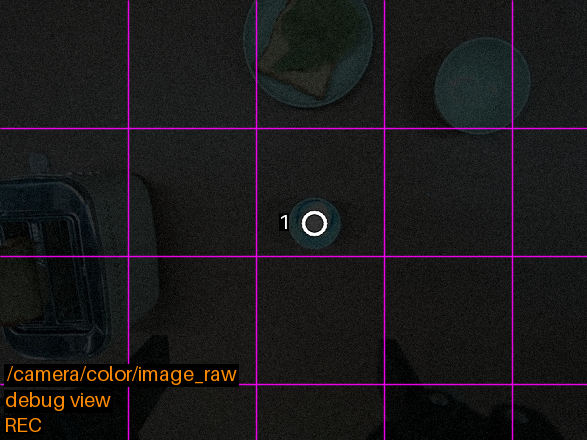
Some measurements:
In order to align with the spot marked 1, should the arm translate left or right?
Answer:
right
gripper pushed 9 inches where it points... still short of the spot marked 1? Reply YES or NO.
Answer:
YES
